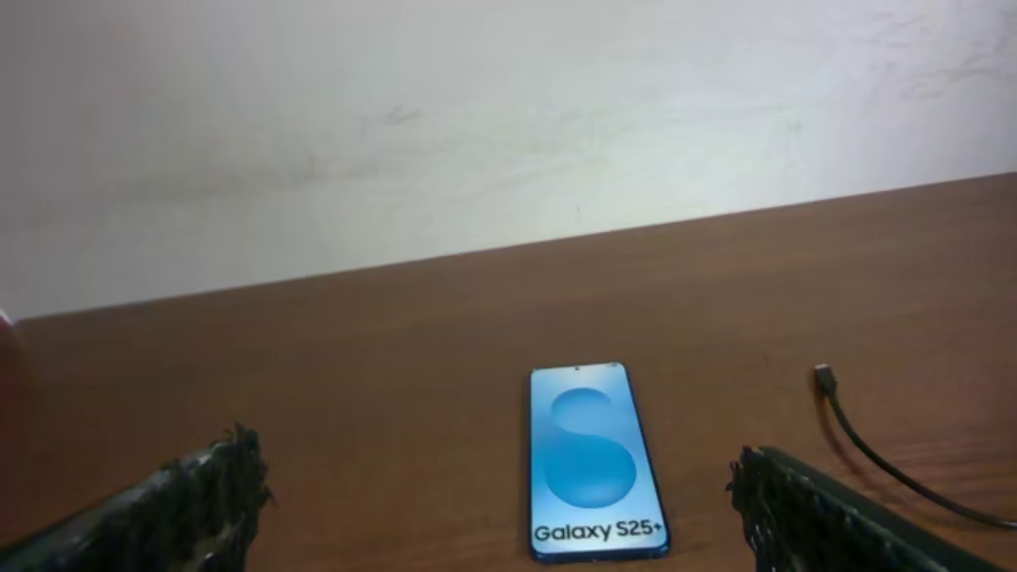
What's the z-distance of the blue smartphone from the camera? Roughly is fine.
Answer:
302 millimeters
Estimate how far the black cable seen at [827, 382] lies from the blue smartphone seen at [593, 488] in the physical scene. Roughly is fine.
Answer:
191 millimeters
